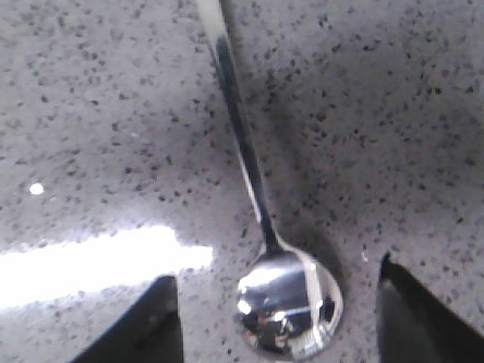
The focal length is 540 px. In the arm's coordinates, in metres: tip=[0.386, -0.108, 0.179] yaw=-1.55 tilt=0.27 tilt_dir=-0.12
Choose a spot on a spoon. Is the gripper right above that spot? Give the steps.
Spoon: at (288, 295)
Spot straight below the gripper: (273, 236)
Gap right in the image ≈ 0.005 m
Gap up in the image ≈ -0.020 m
Image right, in the arm's axes = (cos(yaw), sin(yaw)) = (cos(-1.55), sin(-1.55)) = (0.021, -1.000)
Image up, in the arm's axes = (-sin(yaw), cos(yaw)) = (1.000, 0.021)
Move = gap right × image right + gap up × image up = 0.005 × (0.021, -1.000) + (-0.020) × (1.000, 0.021) = (-0.020, -0.005) m
New position = tip + move = (0.386, -0.108) + (-0.020, -0.005) = (0.366, -0.113) m
Length of the move = √((-0.020)² + (-0.005)²) = 0.021 m
Lined up (within 0.02 m)? 0.021 ≥ 0.02, so no
